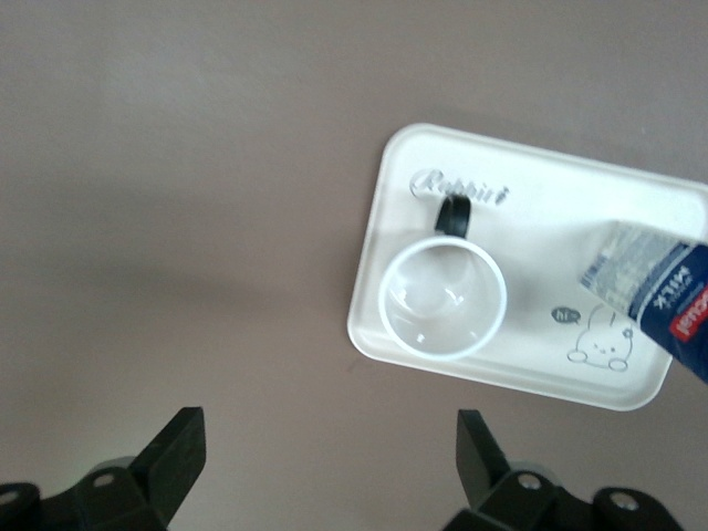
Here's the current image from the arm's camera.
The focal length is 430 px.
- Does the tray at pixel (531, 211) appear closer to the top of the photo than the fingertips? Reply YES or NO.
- YES.
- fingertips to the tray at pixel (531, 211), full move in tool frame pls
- Right 16.8 cm, up 9.5 cm, forward 23.3 cm.
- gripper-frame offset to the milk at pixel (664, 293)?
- Right 21.4 cm, up 3.6 cm, forward 12.3 cm.
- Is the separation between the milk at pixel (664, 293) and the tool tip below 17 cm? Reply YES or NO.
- NO.
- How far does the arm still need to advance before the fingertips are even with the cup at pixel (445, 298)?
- 24.5 cm.
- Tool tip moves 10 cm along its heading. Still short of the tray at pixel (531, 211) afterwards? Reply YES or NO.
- YES.
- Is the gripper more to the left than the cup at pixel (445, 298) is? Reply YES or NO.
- YES.
